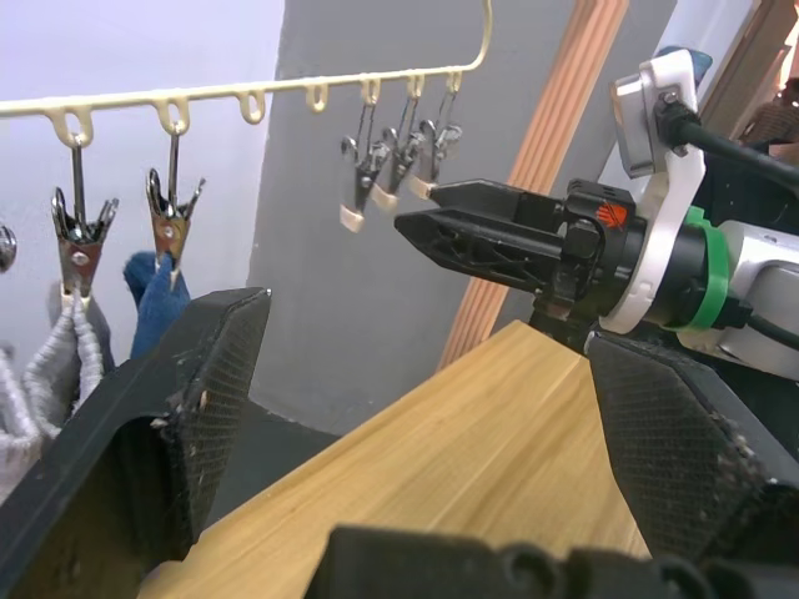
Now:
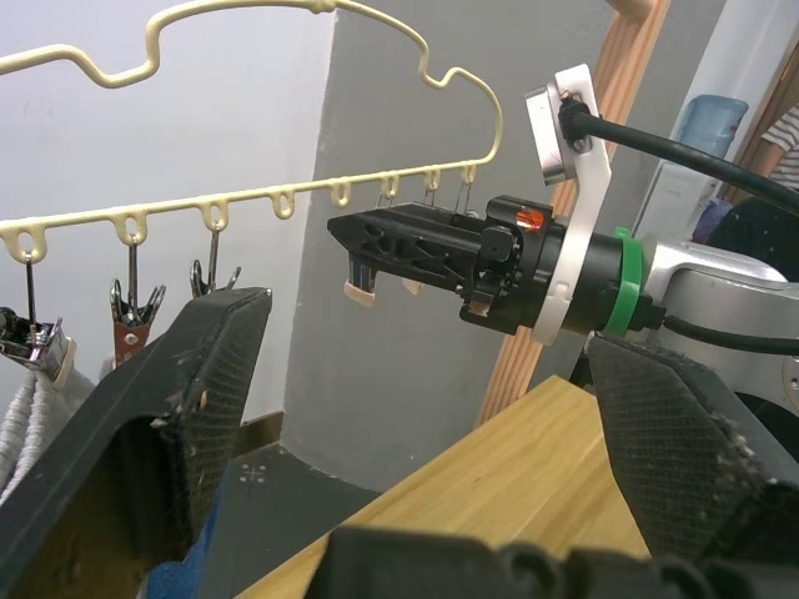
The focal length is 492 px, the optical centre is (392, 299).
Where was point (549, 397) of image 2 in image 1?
[512, 341]
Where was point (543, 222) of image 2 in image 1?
moved
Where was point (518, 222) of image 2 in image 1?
moved
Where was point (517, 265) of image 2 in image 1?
moved
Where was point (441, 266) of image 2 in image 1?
moved
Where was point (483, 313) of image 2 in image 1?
moved
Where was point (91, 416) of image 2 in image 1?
on the gripper
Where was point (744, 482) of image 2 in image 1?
on the gripper
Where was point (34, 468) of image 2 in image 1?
on the gripper
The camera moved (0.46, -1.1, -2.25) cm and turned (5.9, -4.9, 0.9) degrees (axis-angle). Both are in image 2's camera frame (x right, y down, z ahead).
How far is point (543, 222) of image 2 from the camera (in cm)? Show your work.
Match in image 1: it moved, so can't triangulate
Depth ≈ 20.4 cm
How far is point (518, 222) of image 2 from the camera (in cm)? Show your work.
Match in image 1: it moved, so can't triangulate
Depth ≈ 20.4 cm
